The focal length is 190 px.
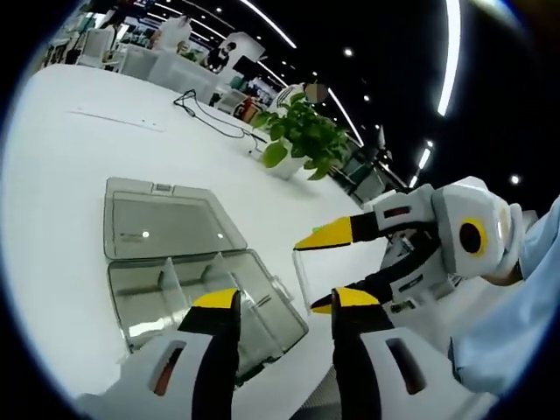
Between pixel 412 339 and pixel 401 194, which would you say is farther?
pixel 401 194

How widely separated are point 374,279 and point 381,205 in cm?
6.0

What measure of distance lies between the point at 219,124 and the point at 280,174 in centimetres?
36.2

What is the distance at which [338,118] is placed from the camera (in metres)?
4.828

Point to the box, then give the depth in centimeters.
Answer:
(144, 310), 10.9 centimeters

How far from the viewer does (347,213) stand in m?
1.046

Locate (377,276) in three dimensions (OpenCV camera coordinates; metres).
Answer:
(0.076, 0.056, 0.131)

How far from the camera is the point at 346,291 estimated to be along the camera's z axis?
3.83 inches

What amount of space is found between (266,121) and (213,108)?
55.5cm

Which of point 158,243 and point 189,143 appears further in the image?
point 189,143

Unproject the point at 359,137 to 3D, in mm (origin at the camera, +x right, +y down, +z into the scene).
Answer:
(2216, -2125, 4899)

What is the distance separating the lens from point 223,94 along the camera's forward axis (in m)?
2.283

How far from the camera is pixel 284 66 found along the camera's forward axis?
13.398 feet

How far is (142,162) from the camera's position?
23.7 centimetres

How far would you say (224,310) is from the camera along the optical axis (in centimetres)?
7.8

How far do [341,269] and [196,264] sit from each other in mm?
375

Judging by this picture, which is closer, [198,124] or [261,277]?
[261,277]

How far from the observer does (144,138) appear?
0.927 ft

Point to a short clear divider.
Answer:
(304, 275)
